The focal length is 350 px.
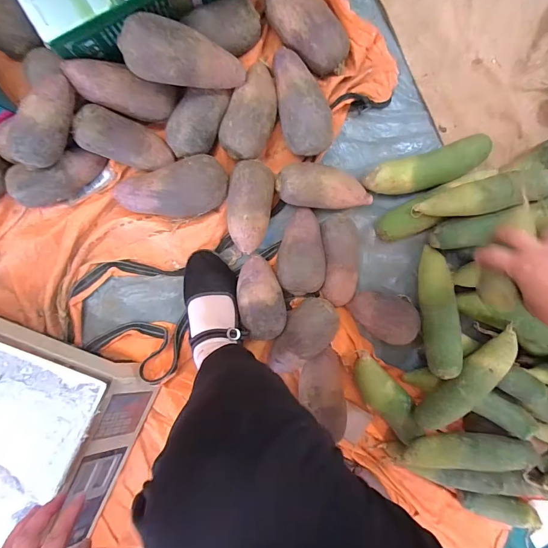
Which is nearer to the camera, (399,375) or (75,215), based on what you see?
(75,215)

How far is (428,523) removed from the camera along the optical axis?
0.697 m

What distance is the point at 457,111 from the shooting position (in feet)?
1.972

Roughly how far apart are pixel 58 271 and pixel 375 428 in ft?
2.021

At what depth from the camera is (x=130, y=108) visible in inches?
18.92

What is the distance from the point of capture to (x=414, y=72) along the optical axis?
1.904ft

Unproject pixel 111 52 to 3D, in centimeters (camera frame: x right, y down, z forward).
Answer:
(-22.7, -30.9, 47.6)

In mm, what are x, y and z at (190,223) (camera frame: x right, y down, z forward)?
(-135, -83, 562)

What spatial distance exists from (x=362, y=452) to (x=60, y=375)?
0.517 metres

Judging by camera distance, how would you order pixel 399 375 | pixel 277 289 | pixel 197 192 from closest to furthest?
pixel 197 192 → pixel 277 289 → pixel 399 375

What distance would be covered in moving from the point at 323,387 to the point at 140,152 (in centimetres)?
46.0

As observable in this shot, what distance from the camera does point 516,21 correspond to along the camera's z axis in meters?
0.586

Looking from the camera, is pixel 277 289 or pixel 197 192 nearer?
pixel 197 192

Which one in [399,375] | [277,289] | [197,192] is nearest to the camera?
[197,192]

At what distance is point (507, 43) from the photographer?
1.939 ft

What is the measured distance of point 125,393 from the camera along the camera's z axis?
1.788ft

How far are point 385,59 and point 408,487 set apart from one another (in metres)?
0.771

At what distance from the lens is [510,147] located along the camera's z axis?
626mm

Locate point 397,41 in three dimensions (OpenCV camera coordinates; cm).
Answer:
(20.4, -38.7, 56.9)

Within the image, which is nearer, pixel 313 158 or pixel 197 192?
pixel 197 192

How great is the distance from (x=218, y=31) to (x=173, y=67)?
0.309 ft

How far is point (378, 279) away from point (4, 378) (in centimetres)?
58.8

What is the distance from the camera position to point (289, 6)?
0.492 metres
